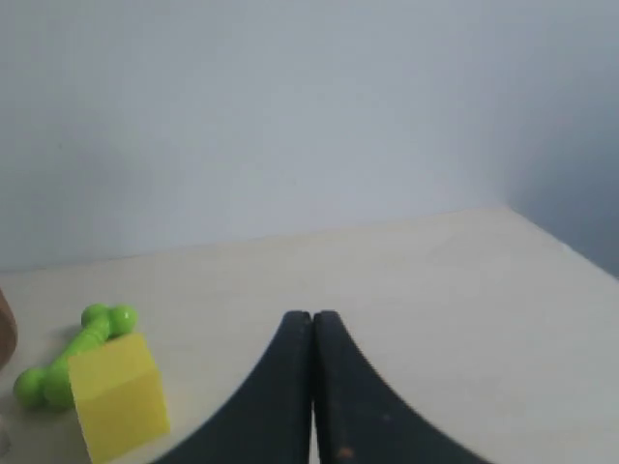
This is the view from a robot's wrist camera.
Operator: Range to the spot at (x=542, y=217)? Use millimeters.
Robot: From the viewpoint of this photo, the spot at (x=542, y=217) is 788 millimeters away.
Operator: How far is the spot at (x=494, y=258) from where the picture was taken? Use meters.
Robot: Relative to the camera, the spot at (x=494, y=258) sits at a depth of 0.620 meters.
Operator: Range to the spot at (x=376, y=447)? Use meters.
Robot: From where the picture was taken, the spot at (x=376, y=447) is about 0.064 meters away.
